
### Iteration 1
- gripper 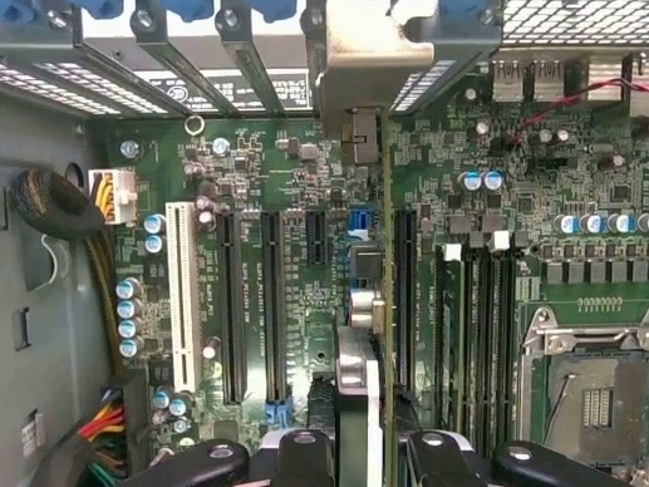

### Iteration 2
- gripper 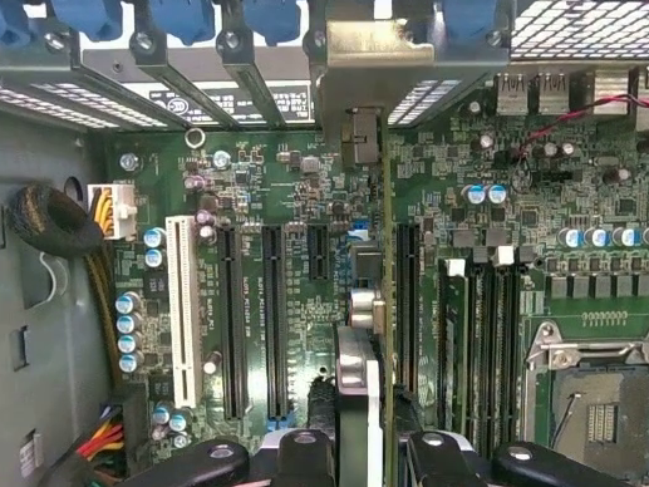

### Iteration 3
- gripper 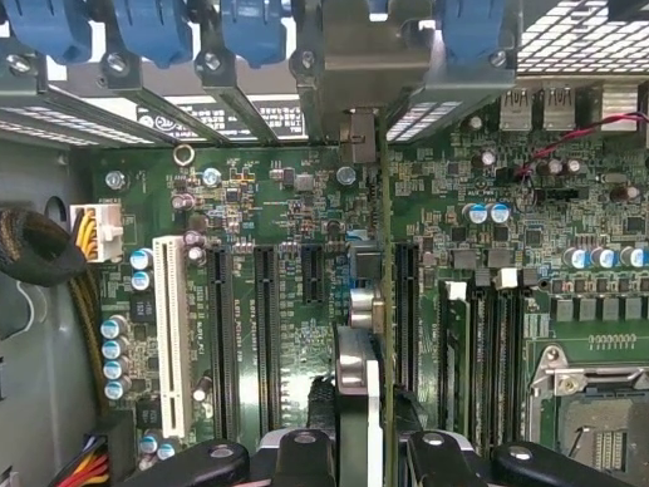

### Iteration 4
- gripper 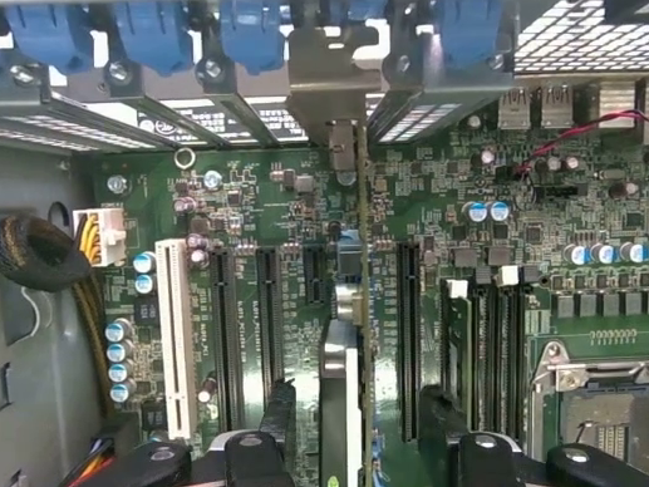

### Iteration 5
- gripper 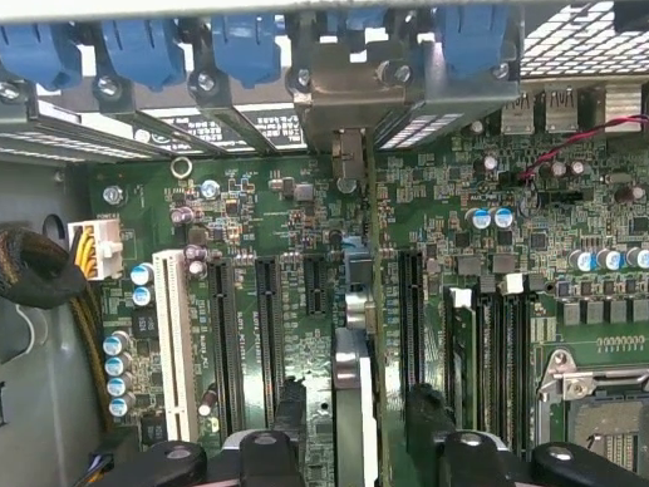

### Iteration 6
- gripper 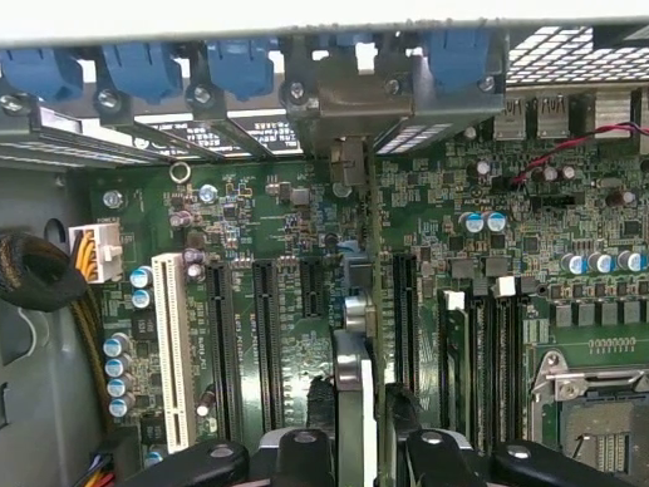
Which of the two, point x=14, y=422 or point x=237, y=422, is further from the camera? Point x=237, y=422
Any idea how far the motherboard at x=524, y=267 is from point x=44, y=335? 0.197 meters
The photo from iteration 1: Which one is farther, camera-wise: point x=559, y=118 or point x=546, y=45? Point x=559, y=118
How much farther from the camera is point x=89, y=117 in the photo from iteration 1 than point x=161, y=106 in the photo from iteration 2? 0.044 meters
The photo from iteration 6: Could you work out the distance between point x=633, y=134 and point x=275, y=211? 0.147 meters
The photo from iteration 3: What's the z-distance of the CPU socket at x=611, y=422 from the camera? 0.224 meters
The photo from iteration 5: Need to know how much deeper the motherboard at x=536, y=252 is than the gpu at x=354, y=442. 0.069 meters
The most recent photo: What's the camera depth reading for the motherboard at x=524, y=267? 0.219 meters
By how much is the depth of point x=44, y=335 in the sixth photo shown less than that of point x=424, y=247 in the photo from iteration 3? 0.036 meters
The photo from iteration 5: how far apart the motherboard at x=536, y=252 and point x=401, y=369 0.079 meters
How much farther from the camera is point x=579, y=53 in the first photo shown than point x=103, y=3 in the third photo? 0.095 meters
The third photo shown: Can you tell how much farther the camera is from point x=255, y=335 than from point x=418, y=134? 0.029 meters
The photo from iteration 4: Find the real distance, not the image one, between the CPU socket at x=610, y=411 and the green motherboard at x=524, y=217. 0.100 meters
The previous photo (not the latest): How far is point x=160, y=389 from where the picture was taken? 0.220 meters
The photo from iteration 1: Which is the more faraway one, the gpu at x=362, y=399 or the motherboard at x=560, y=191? The motherboard
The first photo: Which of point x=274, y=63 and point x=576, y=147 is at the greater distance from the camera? Point x=576, y=147
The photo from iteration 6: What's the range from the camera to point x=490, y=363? 0.222 meters
